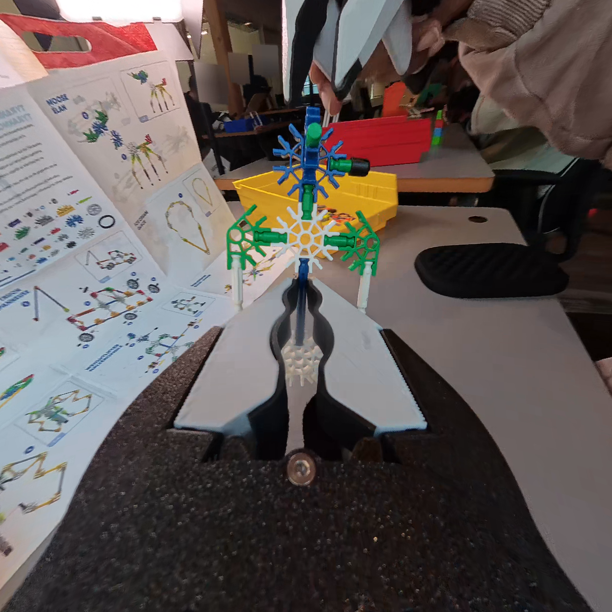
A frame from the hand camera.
### What's nearer the camera in this picture, the grey table @ (463, 347) or the small construction-toy model @ (304, 238)? Tell me briefly.
The small construction-toy model is closest.

### Find the distance between the black-capped green rod @ (351, 166) and the camera. Tell me briefly.
Estimated at 14.0 cm.

### What is the depth value of the red bin @ (381, 142)? Tell me briefly.
Looks like 69.2 cm.

### How far from the camera would you say the black armrest @ (490, 271) is? Tell me briefly.
Approximately 36.0 cm.

